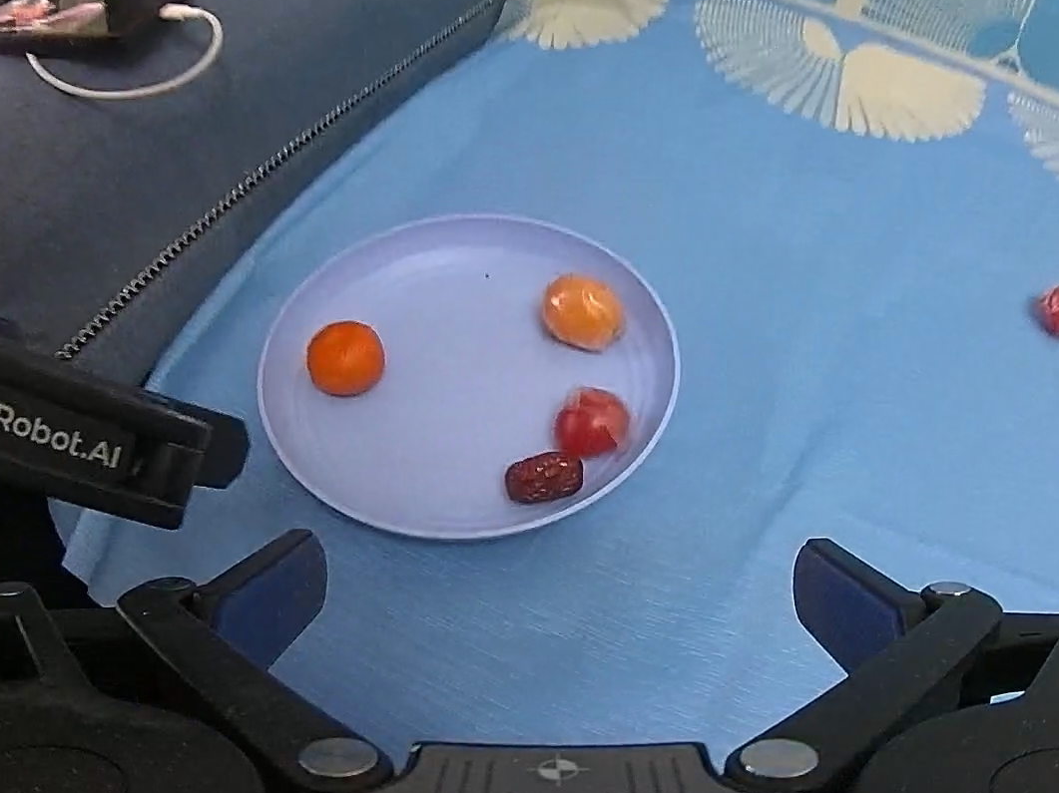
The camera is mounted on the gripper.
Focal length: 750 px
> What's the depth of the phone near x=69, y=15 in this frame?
30.4 centimetres
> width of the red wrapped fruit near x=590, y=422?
3.3 centimetres
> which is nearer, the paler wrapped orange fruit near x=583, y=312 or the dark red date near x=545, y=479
the dark red date
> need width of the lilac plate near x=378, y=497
19.7 centimetres
